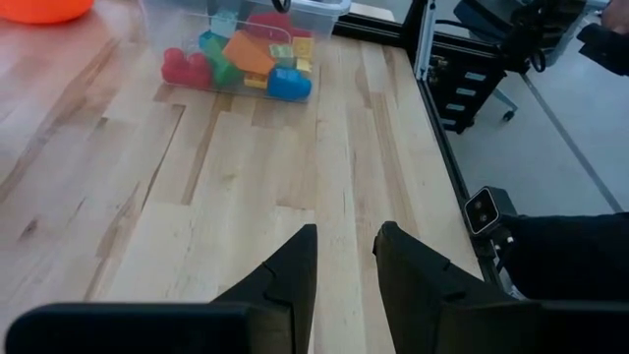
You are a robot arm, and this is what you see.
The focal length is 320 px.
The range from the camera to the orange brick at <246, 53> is 41 centimeters.
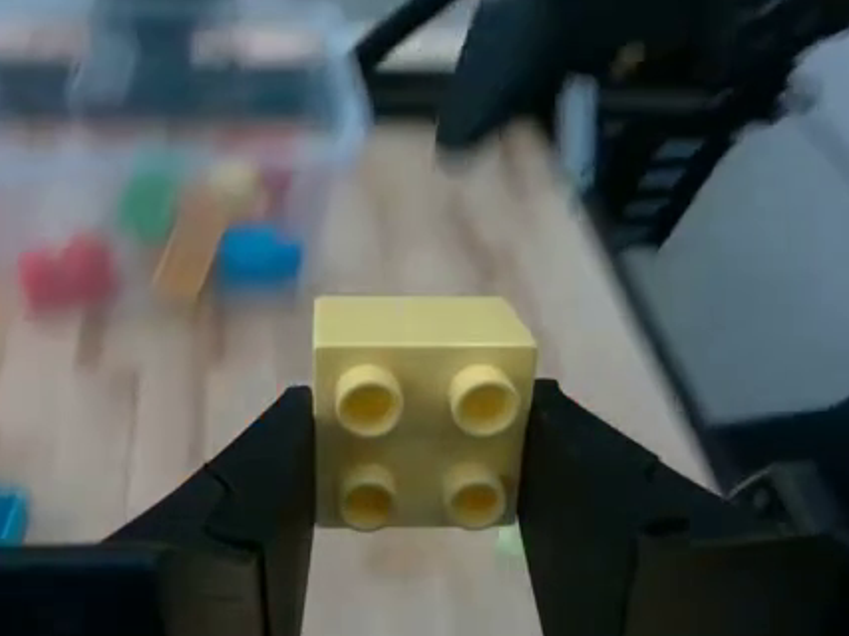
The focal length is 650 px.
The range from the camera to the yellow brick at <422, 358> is 9 centimeters.
